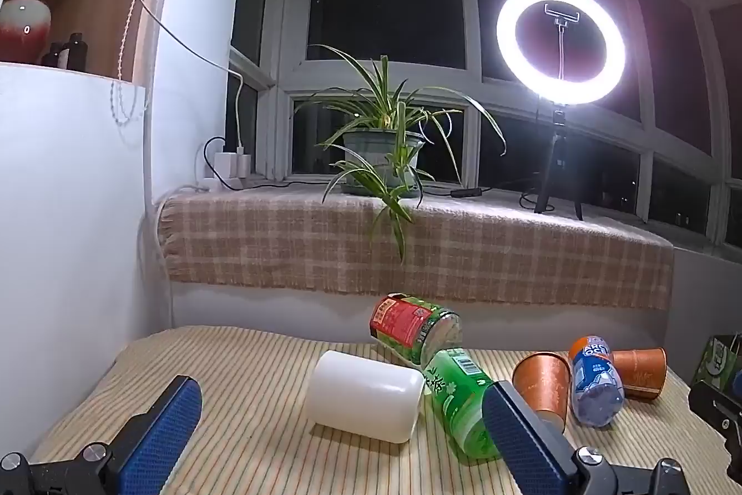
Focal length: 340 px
1. Give an estimate of the overall length of the white cup.
9.7 cm.
2. I want to know how far the white cup is from the camera.
28.2 cm.
